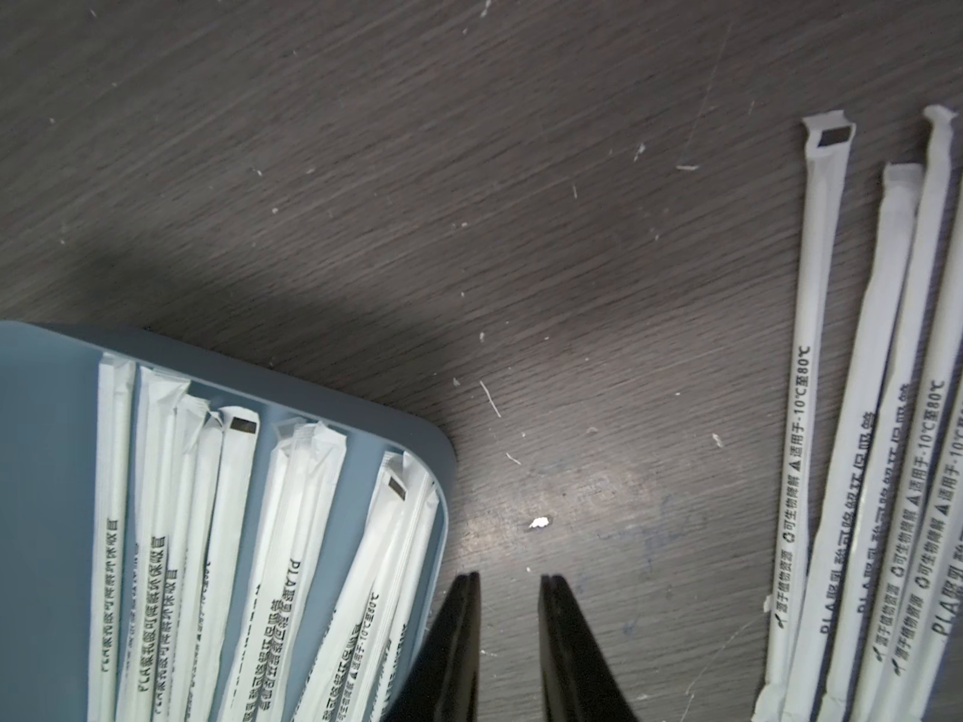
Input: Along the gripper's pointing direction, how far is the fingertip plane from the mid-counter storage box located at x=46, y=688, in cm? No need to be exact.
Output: Only counting the approach direction, the mid-counter storage box located at x=46, y=688 is forward of the fingertip plane by 4 centimetres.
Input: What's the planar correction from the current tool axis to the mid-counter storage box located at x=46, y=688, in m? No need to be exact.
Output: The sideways and vertical offset from the gripper's axis to the mid-counter storage box located at x=46, y=688 is 0.23 metres to the left and 0.13 metres down.
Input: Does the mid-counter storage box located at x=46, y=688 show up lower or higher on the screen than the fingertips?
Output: In the photo, the mid-counter storage box located at x=46, y=688 appears lower than the fingertips.
